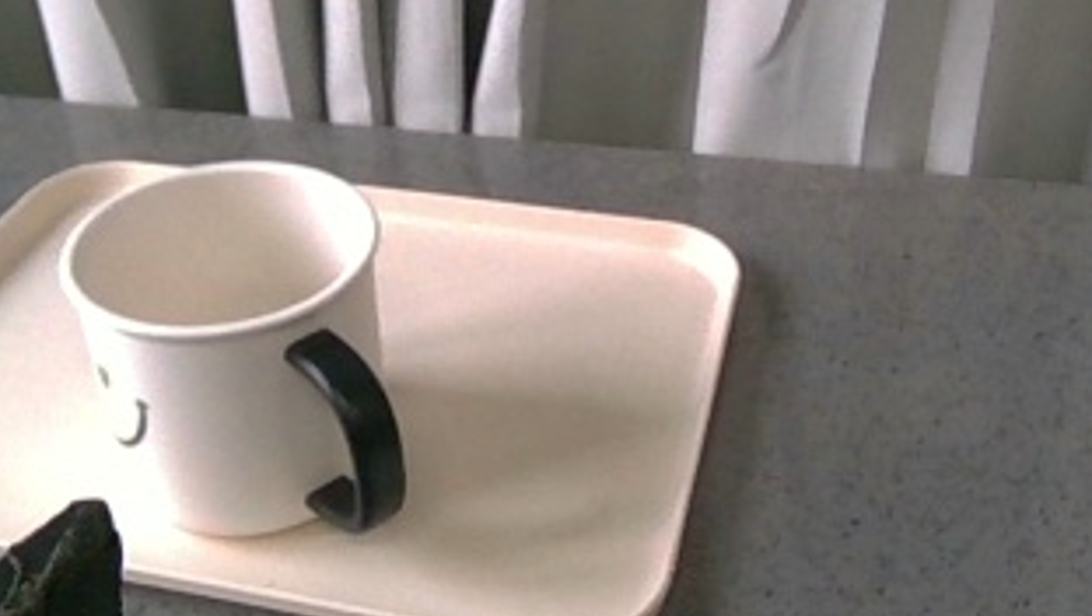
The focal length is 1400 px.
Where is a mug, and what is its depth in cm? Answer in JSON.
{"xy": [222, 274], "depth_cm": 45.9}
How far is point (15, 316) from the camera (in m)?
0.535
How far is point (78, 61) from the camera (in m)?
0.683
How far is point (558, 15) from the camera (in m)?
0.628
